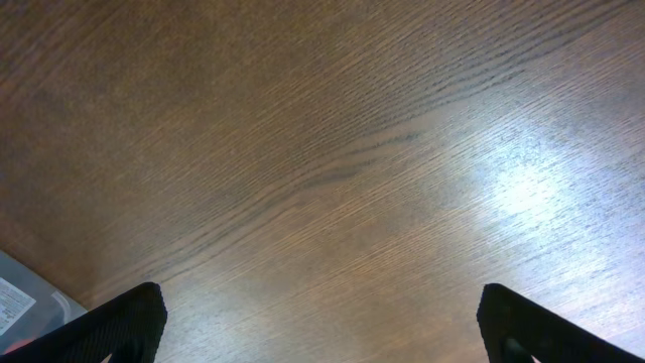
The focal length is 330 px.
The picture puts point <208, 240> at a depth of 26.5 centimetres.
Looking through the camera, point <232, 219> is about 25.6 centimetres away.
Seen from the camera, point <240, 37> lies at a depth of 20.2 centimetres.
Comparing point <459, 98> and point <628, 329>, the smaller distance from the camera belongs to point <459, 98>.
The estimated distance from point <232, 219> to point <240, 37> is 13.2 centimetres.
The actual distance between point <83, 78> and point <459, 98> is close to 24.8 centimetres.
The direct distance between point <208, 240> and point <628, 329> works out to 39.9 centimetres.
